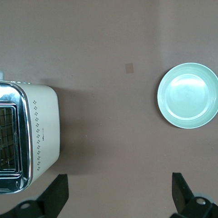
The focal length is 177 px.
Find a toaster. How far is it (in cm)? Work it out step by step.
Location: (40, 132)
Edges: (22, 83), (22, 190)
Size in pixels = 190 - 83 = 107 px
Physical size ≈ 23.8 cm
Depth = focal length * physical size / size in pixels = 177 * 23.8 / 107 = 39.4 cm
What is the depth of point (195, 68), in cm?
52.7
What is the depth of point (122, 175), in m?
0.57
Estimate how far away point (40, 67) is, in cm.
53.4
